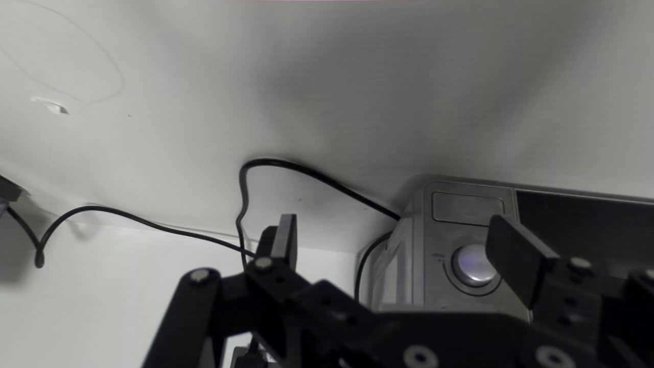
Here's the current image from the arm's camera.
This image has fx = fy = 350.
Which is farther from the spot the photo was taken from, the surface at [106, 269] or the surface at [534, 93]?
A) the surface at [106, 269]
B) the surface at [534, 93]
A

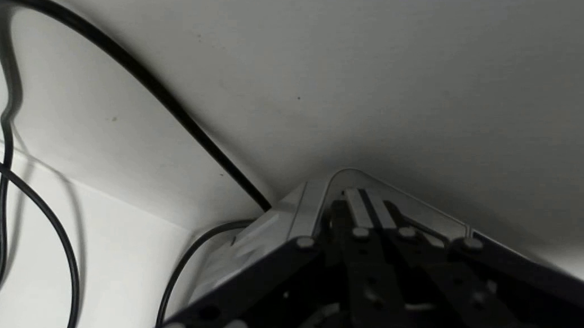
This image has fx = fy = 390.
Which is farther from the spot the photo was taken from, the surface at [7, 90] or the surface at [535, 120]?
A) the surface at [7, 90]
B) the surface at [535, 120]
A

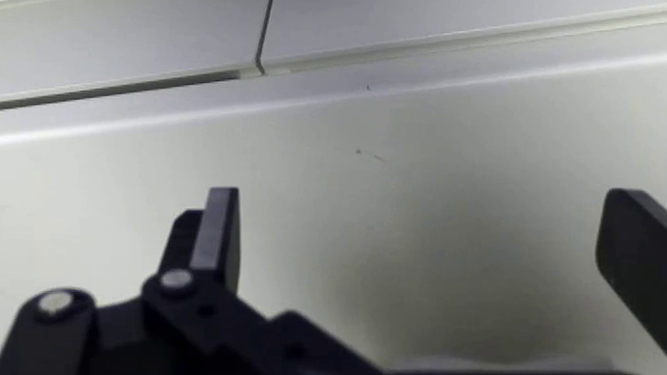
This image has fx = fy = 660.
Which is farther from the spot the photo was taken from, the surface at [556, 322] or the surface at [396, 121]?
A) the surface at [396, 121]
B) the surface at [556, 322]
B

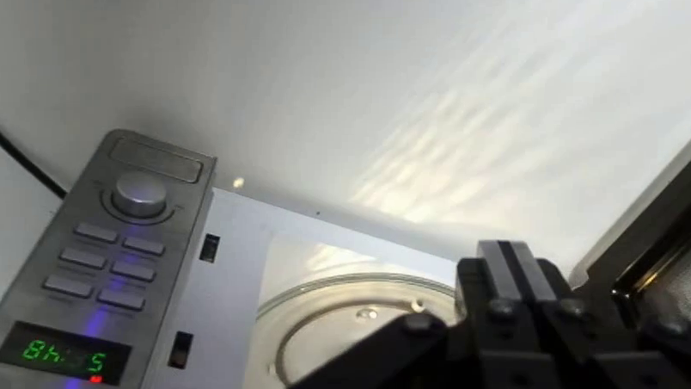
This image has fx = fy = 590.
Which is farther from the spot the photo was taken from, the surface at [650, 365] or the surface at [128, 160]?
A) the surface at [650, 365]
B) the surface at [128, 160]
B

